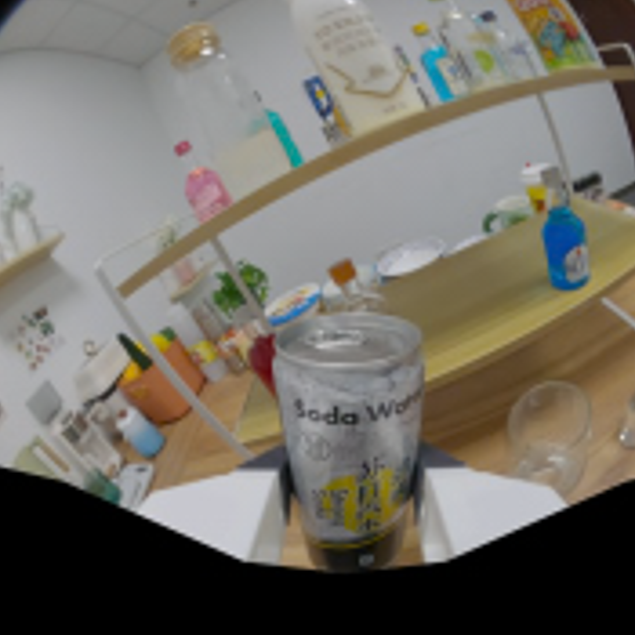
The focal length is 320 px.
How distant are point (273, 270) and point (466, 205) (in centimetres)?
137.6

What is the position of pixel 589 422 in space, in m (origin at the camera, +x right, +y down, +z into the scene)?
(0.167, 0.073, 0.134)

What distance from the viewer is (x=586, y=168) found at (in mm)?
1555

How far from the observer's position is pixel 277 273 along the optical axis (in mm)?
2149

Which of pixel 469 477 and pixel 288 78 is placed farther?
pixel 288 78

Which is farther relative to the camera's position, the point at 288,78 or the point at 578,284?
the point at 288,78

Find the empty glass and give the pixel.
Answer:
[549, 426]

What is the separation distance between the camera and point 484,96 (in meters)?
0.126

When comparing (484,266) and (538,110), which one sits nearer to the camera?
(484,266)

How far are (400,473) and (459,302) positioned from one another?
0.220 metres

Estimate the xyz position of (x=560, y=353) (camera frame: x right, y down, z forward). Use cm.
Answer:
(31.7, 5.7, 32.6)

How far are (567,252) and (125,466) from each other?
912 mm

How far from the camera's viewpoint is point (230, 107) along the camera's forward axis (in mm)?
160

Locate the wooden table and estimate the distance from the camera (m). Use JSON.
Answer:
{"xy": [477, 404], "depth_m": 0.353}

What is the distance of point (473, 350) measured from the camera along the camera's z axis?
0.717 feet

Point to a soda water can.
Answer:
(350, 433)

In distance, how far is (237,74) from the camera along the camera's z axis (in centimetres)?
16.0

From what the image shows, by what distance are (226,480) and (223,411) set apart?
60.4cm

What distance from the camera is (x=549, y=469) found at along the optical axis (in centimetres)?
14.2

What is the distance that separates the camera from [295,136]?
5.626 ft
